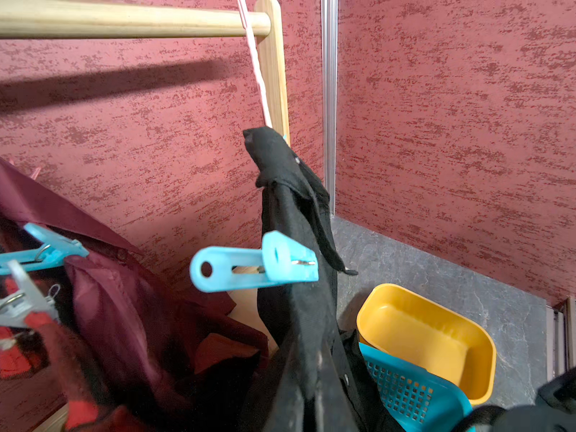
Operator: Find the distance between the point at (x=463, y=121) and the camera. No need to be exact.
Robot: about 0.56 m
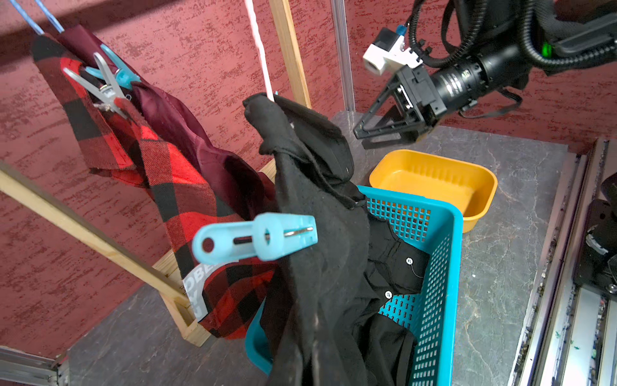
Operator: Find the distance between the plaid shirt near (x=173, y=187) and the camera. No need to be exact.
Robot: about 0.20 m
